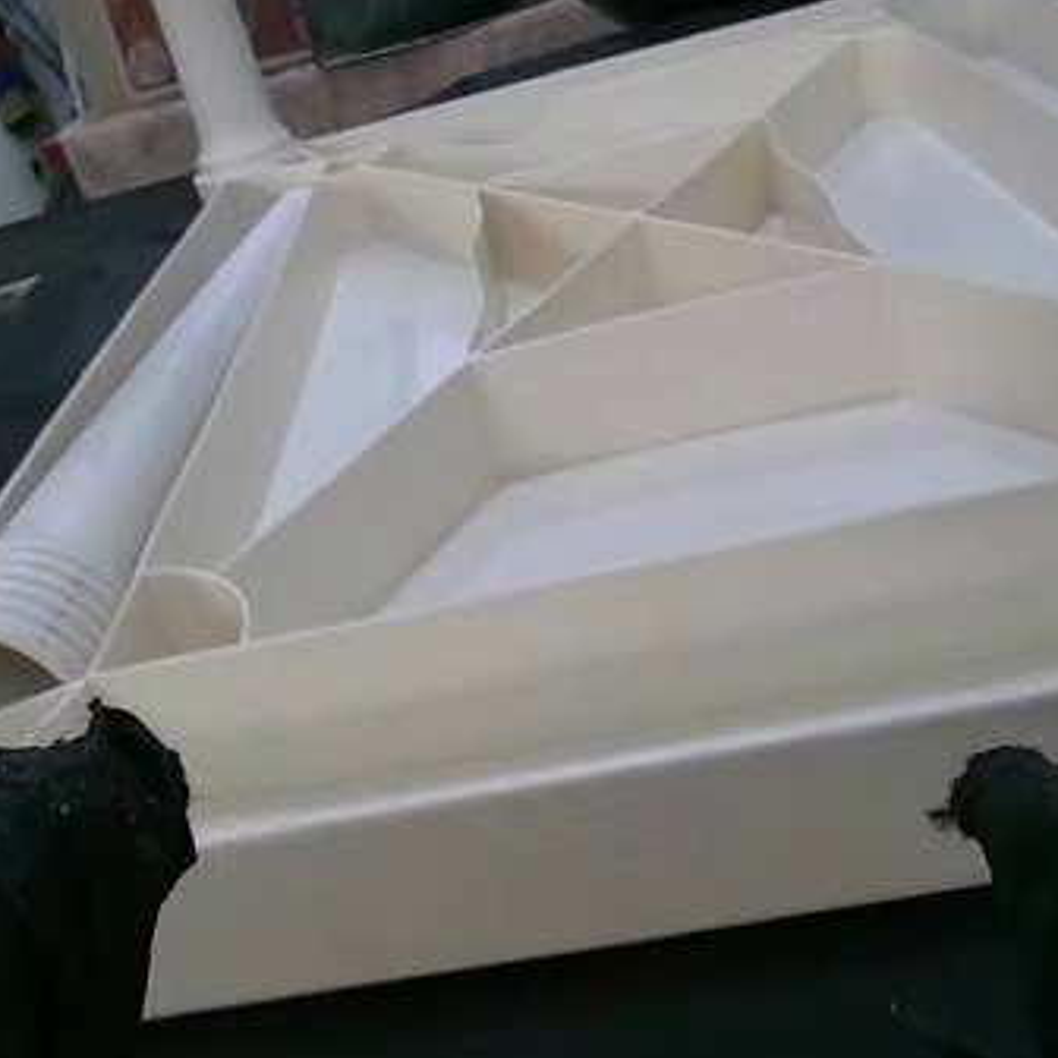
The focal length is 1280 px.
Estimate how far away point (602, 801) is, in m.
0.16
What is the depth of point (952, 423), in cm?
26.1
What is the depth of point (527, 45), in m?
0.99
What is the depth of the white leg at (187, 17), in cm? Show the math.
Actual span ≈ 3.2 cm
Edge pixels: (161, 25), (233, 4)
Apparent span = √((233 − 161)² + (25 − 4)²) = 75 px
Distance = focal length × actual span ÷ apparent span = 1280 × 3.2 ÷ 75 = 54.6 cm
